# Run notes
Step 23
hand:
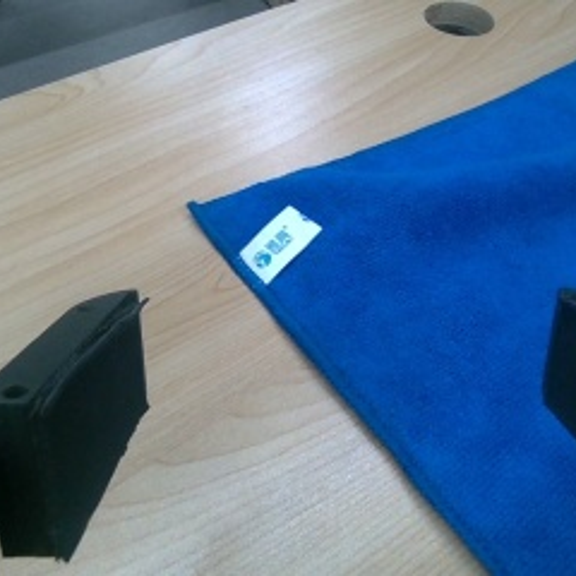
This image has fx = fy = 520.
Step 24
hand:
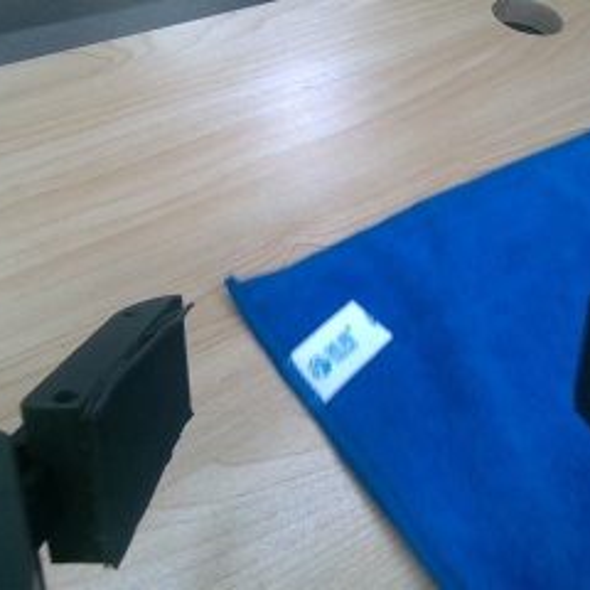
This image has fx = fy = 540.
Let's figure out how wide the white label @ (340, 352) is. About 23 millimeters
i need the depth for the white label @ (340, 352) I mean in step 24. About 192 millimeters
